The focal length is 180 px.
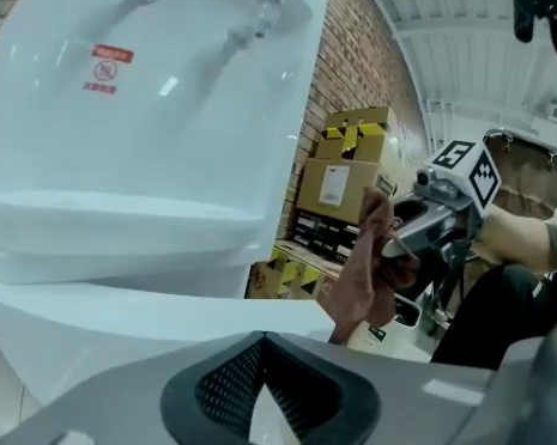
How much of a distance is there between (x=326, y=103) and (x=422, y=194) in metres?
0.813

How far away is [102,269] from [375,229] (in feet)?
0.839

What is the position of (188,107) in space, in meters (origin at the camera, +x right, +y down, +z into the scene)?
(-0.078, -0.107, 0.138)

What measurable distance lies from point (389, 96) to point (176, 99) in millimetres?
1894

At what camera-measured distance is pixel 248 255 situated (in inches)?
7.71

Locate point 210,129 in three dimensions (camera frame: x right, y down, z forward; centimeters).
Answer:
(-6.3, -9.1, 15.8)

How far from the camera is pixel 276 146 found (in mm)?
195

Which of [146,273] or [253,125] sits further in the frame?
[253,125]

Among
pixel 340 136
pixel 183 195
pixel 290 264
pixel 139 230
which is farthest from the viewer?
pixel 340 136

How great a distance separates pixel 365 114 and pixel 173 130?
73.9 cm

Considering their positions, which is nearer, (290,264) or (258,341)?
(258,341)

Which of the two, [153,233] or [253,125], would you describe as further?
[253,125]

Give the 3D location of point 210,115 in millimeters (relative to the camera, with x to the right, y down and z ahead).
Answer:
(-63, -104, 154)

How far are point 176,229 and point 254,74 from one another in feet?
0.607

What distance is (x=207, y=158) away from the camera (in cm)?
16.3

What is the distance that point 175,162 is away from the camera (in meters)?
0.142

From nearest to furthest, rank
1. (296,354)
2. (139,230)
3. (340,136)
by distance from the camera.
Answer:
(296,354)
(139,230)
(340,136)

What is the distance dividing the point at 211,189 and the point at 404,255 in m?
0.220

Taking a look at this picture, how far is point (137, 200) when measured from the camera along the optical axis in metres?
0.120

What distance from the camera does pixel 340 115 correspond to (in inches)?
28.27

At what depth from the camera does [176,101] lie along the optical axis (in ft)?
0.426

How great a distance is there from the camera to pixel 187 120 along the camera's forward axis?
141mm

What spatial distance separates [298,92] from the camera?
0.606 ft
